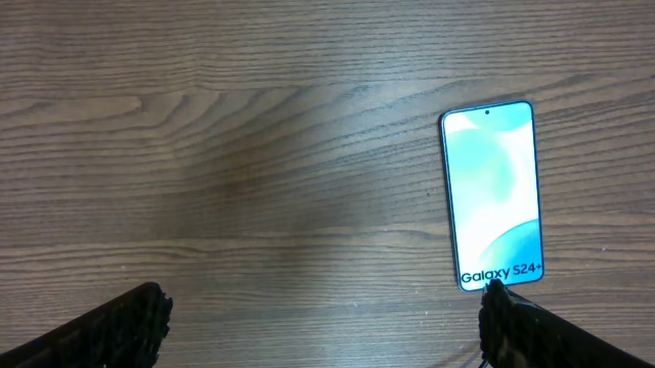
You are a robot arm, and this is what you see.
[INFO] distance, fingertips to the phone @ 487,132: 233mm.
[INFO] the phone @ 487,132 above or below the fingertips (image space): Above.
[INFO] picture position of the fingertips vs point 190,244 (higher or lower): Lower.
